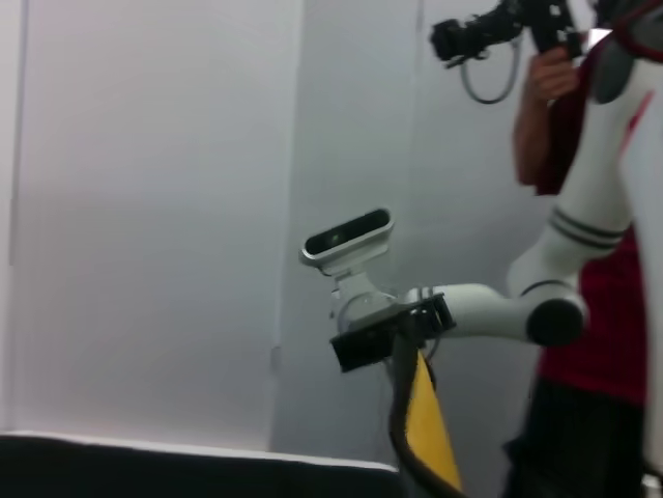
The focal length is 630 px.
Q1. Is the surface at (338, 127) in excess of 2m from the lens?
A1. nope

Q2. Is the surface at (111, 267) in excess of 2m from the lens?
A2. nope

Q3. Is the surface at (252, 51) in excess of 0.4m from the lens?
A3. yep

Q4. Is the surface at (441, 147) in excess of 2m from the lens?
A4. nope

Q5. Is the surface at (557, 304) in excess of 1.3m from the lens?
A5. nope

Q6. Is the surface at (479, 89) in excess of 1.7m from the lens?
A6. nope

